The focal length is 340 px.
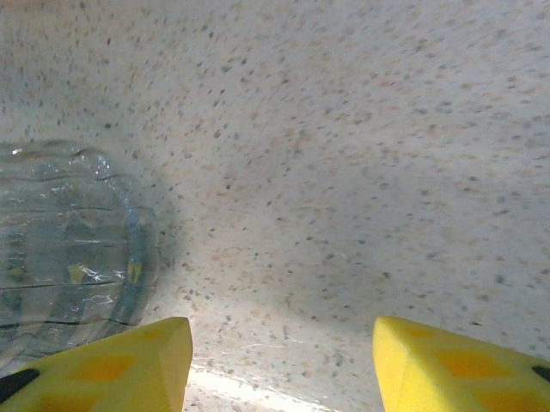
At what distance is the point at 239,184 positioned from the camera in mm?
165

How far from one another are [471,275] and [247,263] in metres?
0.099

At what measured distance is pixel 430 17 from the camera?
156mm

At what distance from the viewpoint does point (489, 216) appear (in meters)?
0.144

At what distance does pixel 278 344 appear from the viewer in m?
0.154

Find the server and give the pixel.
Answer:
(60, 249)

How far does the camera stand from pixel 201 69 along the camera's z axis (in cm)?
17.4

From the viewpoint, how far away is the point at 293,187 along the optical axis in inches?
6.29

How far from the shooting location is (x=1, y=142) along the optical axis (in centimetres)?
19.1

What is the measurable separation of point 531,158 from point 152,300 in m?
0.186

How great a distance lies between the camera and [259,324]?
15.7cm

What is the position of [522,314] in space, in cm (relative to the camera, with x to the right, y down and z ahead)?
(10.3, 4.4, 13.9)

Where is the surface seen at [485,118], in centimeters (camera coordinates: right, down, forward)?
(9.3, -4.1, 14.8)

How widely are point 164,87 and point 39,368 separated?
0.483 feet

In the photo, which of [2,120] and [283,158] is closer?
[283,158]

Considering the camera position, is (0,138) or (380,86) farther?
(0,138)

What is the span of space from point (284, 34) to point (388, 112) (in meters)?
0.065
